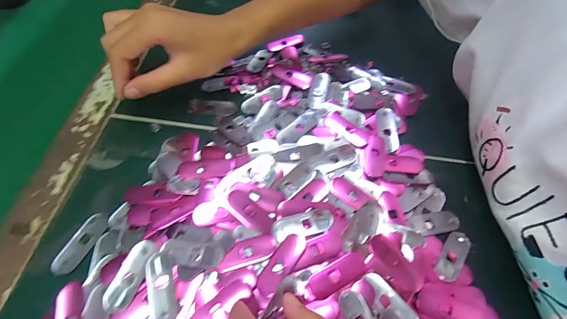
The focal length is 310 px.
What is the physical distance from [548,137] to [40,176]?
0.414m

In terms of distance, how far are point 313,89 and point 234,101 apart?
8.8 cm

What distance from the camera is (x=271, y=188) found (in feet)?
0.890

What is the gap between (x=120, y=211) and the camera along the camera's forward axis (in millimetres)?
266

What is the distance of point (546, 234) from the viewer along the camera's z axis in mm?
219

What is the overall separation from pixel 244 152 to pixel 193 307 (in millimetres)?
135

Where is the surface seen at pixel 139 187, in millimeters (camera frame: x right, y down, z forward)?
(-126, 24, 276)

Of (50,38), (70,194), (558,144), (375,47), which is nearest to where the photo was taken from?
(558,144)

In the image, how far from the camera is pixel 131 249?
245 millimetres

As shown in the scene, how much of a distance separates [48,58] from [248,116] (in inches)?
15.96

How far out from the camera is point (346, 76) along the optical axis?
0.351 meters

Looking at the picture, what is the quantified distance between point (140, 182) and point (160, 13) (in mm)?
146

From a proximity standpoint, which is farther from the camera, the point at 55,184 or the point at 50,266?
the point at 55,184

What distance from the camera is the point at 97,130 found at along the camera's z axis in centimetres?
31.2

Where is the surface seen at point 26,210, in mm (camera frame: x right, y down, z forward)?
(-220, 43, 271)

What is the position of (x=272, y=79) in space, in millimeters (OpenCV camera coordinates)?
(-12, -91, 347)

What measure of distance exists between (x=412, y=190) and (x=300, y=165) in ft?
0.354

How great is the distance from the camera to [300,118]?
31.8 centimetres

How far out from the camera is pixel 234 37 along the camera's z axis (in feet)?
0.937

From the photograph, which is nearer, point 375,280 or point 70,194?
point 375,280

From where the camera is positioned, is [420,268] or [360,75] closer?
[420,268]

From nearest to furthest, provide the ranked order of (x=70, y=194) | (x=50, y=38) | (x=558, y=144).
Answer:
(x=558, y=144), (x=70, y=194), (x=50, y=38)

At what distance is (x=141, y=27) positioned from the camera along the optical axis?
247mm
